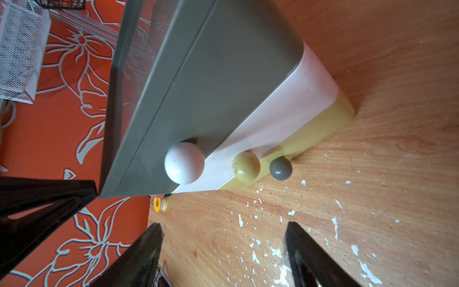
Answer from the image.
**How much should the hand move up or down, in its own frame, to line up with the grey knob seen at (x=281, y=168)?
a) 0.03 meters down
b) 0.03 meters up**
a

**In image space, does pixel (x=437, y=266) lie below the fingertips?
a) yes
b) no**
a

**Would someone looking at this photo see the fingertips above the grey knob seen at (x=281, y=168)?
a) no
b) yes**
a

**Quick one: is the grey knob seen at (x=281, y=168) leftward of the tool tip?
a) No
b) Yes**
a

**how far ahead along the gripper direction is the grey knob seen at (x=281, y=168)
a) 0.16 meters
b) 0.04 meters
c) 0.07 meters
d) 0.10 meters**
d

